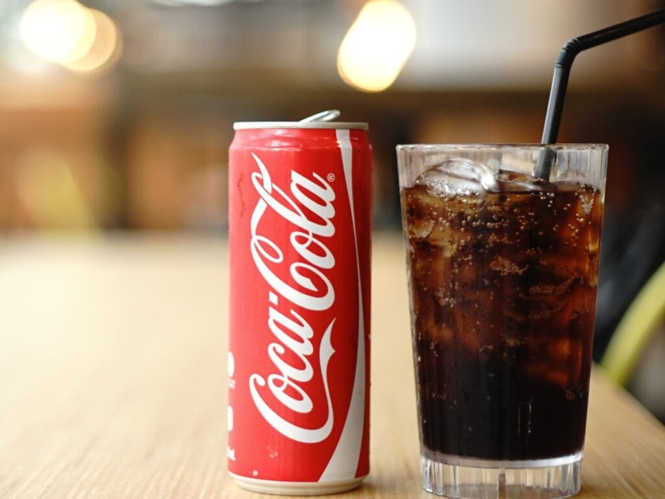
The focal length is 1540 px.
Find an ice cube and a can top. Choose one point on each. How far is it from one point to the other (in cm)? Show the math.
Ice cube: at (458, 179), depth ≈ 60.3 cm
Can top: at (299, 125), depth ≈ 60.9 cm
Gap in the image plane ≈ 6.6 cm
Depth gap = 60.9 - 60.3 = 0.6 cm
Total distance = √(gap in the image plane² + depth gap²) = √(6.6² + 0.6²) = 6.6 cm
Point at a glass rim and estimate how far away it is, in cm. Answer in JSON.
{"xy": [503, 147], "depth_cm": 59.3}
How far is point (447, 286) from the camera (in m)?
0.61
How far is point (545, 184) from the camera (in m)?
0.60
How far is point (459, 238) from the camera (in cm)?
60.3
